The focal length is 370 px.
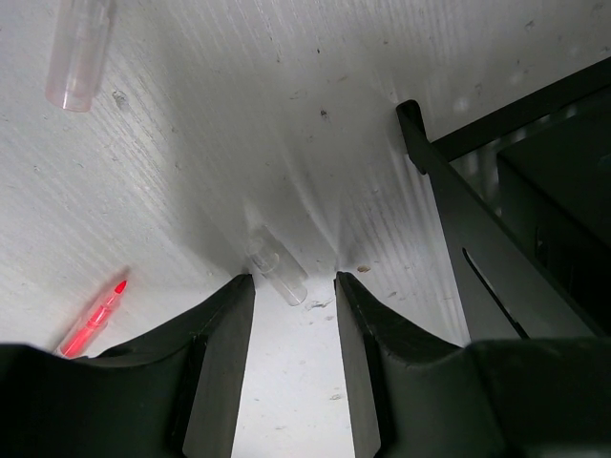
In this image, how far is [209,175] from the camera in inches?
4.58

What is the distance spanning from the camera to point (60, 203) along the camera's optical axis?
0.375 ft

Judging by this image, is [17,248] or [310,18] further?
[17,248]

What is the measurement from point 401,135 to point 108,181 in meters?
0.092

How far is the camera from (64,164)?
106 millimetres

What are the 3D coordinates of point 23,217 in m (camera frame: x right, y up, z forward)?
(-0.089, 0.005, 0.115)

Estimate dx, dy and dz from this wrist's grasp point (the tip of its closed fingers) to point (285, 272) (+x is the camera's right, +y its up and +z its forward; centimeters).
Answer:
(-0.3, 0.1, 0.0)

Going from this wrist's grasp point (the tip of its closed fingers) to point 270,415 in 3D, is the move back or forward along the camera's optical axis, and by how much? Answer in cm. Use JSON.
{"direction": "forward", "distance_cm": 7.7}

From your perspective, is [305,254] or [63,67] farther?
[305,254]

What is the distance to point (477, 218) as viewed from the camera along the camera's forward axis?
0.266 feet

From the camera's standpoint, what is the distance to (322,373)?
20.5 centimetres

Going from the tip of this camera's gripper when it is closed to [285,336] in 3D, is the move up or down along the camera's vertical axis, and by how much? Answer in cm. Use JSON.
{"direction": "down", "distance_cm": 3.2}

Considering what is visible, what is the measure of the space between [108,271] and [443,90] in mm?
128

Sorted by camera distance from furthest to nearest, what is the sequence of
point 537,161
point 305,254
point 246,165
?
1. point 305,254
2. point 246,165
3. point 537,161

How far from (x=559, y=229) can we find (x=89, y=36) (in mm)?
117

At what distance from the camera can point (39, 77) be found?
3.60 inches

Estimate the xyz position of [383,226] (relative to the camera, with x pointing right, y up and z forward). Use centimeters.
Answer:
(2.9, 0.3, 14.3)

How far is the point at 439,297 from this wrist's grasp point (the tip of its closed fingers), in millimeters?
75

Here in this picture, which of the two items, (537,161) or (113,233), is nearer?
(537,161)

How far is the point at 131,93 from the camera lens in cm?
9.7

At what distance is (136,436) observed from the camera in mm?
55

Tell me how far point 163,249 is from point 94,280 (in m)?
0.029

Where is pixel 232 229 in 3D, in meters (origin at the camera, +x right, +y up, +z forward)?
(-0.027, 0.002, 0.132)

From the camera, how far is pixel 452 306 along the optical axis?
0.604ft

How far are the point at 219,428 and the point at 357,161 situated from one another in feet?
0.285

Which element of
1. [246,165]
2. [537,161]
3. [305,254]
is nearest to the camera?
[537,161]

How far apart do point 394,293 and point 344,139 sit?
83 millimetres
